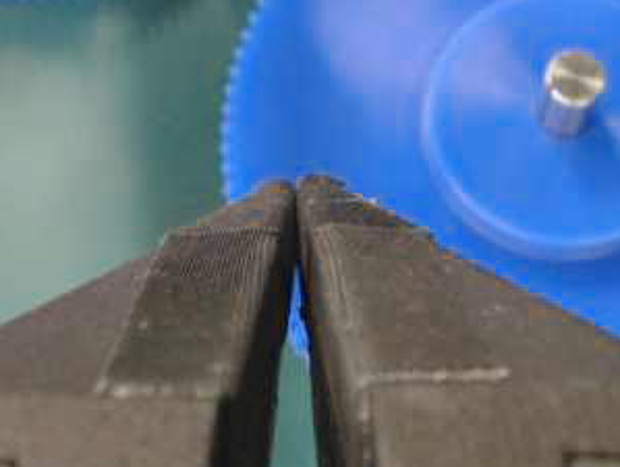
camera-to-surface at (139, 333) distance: 0.100 meters
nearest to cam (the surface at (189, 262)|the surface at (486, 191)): The surface at (189, 262)
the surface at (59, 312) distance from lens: 0.104 meters
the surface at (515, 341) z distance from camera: 0.095 meters
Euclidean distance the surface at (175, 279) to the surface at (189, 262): 0.007 meters
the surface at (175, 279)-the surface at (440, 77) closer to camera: The surface at (175, 279)
